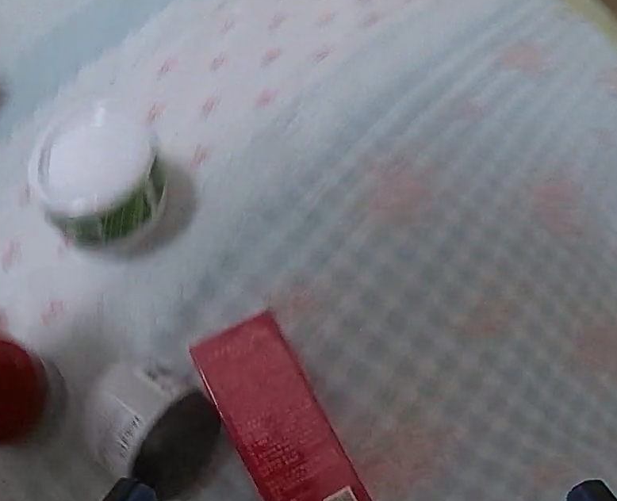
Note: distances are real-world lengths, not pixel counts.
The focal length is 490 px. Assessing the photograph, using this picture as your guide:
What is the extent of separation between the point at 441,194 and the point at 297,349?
133mm

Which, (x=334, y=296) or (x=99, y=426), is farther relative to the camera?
(x=334, y=296)

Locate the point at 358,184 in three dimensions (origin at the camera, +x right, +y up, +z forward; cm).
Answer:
(2.9, 4.0, 28.8)

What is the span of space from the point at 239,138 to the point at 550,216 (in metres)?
0.210

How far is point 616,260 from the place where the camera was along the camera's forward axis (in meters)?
0.300

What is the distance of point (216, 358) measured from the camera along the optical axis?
0.630 ft

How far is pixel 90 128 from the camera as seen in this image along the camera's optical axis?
228 millimetres

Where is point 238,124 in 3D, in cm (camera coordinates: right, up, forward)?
(-4.4, 8.0, 29.5)

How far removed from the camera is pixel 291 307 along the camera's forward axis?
0.250 metres

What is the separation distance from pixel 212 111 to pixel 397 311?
16.9 cm

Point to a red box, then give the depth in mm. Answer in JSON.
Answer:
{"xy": [281, 431], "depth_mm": 182}

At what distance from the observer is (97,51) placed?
0.310 m

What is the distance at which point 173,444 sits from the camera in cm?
17.9

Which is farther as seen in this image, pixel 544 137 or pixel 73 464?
pixel 544 137

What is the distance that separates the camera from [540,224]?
0.298m

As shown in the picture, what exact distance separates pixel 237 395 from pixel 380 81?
239 mm

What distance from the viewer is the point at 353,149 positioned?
29.8 centimetres
